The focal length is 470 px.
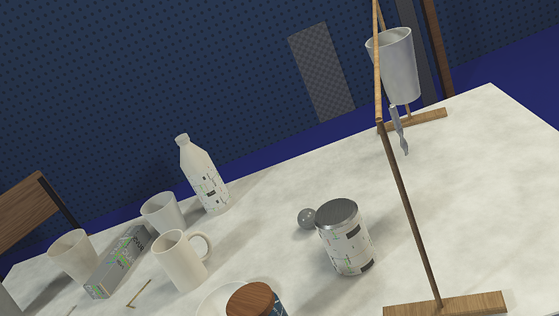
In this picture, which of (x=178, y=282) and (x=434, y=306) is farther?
(x=178, y=282)

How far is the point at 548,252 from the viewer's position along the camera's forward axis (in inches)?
25.96

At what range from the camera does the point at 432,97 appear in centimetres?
273.6

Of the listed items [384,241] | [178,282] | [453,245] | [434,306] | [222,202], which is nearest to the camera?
[434,306]

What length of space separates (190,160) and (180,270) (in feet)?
0.833

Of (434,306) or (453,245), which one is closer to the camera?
(434,306)

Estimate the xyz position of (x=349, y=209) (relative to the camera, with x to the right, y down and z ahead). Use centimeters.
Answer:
(10.8, 8.0, 73.2)

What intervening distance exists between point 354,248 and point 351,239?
17 mm

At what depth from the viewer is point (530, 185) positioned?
0.780m

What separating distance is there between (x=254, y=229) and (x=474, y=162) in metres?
0.454

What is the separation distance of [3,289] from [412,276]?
32.94 inches

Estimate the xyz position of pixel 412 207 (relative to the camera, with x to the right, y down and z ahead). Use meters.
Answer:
(0.240, 0.090, 0.849)

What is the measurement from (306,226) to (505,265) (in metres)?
0.347

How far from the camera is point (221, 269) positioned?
91.4 centimetres

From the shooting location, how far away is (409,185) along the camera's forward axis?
906 mm

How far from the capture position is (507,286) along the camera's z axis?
2.099 ft

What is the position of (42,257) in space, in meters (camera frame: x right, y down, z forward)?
(-0.634, 0.265, 1.260)

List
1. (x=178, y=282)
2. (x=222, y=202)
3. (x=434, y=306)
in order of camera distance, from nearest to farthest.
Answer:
(x=434, y=306) < (x=178, y=282) < (x=222, y=202)

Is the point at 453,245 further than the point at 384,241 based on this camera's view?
No

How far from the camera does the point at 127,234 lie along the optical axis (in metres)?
1.092

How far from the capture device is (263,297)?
642mm

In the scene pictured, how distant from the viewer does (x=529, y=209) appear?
73.9cm

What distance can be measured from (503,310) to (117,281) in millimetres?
754
